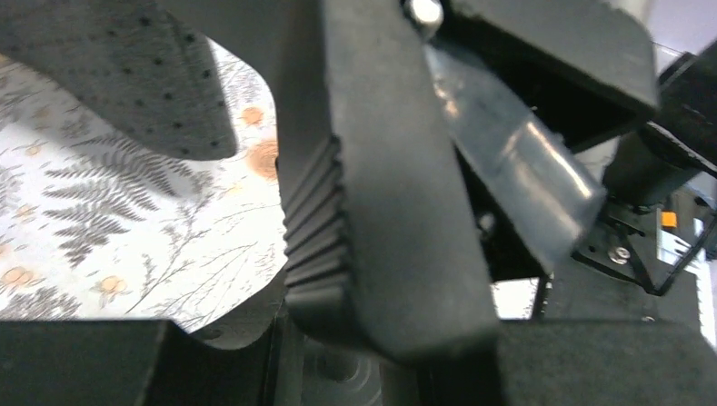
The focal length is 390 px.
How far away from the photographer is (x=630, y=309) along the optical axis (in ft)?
0.989

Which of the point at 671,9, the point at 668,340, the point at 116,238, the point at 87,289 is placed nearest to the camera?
the point at 668,340

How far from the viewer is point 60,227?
268mm

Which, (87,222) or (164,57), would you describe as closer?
(164,57)

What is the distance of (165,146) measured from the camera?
24.5 centimetres

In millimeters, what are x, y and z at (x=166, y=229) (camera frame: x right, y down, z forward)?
(-140, 19, 281)

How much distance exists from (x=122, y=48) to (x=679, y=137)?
1.166 feet

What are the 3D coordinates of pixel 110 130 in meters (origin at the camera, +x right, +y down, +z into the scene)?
(-0.209, -0.061, 0.322)

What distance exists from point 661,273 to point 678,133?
0.119 m

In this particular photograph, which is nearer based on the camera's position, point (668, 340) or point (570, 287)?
point (668, 340)

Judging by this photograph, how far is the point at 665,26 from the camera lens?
1.746 ft

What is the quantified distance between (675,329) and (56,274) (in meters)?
0.315

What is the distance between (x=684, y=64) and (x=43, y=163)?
470mm

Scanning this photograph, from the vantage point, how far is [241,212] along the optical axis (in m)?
0.299

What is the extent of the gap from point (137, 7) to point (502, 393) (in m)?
0.211

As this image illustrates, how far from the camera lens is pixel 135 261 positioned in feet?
0.866

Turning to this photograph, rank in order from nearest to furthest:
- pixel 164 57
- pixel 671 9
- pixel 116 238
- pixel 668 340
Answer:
pixel 668 340, pixel 164 57, pixel 116 238, pixel 671 9

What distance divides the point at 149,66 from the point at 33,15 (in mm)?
116

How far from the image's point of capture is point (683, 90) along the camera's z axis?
0.263 m

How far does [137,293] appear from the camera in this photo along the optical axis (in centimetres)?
25.2

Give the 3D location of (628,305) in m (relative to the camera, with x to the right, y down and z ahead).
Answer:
(0.209, 0.080, 0.303)

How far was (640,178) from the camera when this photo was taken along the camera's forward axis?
1.063 feet

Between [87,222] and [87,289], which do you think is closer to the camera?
[87,289]
